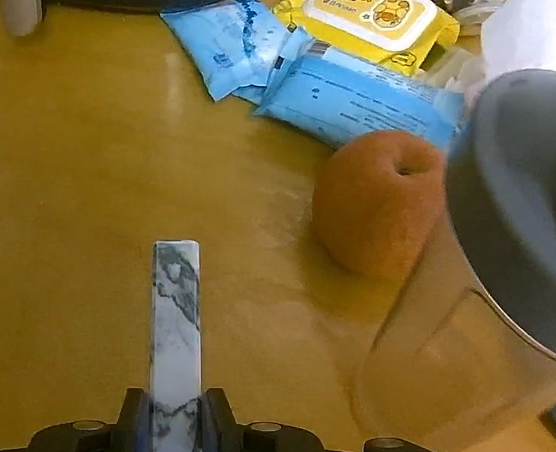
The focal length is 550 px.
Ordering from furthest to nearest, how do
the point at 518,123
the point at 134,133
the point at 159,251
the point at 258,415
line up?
the point at 134,133 > the point at 258,415 > the point at 159,251 > the point at 518,123

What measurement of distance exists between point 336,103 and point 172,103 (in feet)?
0.37

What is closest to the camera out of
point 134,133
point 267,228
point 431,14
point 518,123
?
point 518,123

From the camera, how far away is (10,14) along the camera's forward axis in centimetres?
35.2

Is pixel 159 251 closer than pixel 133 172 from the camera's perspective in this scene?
Yes

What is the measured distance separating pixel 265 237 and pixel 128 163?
3.85 inches

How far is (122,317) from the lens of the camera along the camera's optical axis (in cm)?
27.7

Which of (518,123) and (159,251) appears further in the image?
(159,251)

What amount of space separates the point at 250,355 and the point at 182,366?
5.20 inches

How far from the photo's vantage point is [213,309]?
28.7 centimetres

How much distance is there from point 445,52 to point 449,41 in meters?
0.01

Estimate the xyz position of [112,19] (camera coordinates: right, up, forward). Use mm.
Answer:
(-129, 172, 426)

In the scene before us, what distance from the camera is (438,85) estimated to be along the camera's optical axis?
371mm

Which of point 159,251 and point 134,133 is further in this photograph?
point 134,133

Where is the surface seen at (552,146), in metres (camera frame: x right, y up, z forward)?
(0.066, 0.020, 0.122)

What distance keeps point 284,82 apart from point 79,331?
19.6cm

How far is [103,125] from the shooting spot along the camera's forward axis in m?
0.35

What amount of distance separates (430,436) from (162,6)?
36.7 cm

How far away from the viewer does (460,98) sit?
354 mm

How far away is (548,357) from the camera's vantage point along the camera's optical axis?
13.8cm

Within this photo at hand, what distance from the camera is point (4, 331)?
0.26m

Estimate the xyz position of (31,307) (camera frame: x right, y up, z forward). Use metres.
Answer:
(-0.128, -0.042, 0.273)

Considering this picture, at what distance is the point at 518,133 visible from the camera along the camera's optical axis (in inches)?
5.16
